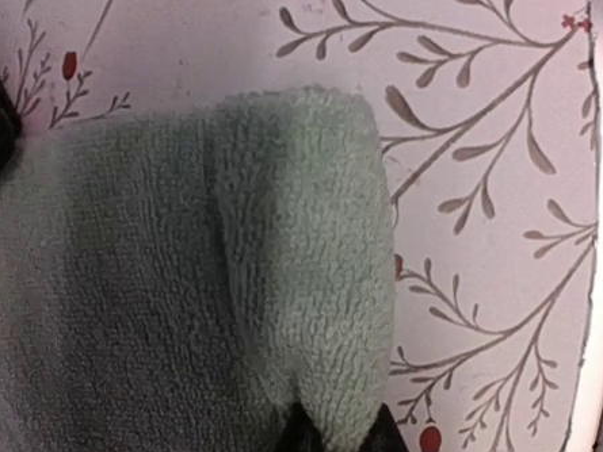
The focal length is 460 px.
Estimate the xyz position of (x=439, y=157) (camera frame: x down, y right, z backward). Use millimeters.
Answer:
(-15, 31, -99)

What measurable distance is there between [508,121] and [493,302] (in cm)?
4.2

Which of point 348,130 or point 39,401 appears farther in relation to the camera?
point 39,401

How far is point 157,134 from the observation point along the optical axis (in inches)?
4.22

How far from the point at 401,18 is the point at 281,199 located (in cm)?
5.2

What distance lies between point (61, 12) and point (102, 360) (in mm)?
98

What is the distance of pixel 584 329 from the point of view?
0.096 m

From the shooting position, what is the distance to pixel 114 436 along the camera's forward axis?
0.111 meters

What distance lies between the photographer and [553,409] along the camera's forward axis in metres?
0.097

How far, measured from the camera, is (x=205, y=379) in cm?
10.4

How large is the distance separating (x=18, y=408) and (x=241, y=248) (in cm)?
9.5

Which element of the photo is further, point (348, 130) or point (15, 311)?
point (15, 311)

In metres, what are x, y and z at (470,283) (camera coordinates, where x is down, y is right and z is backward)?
(0.013, 0.038, -0.099)

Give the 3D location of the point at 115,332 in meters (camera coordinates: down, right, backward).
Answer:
(0.027, -0.047, -0.110)

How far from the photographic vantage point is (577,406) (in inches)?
3.79

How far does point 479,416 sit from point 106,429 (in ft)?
0.317

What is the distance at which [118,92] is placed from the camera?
0.362 ft

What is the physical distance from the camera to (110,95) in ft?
0.363

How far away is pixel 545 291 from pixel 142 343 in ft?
0.319

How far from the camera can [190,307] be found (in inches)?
4.13
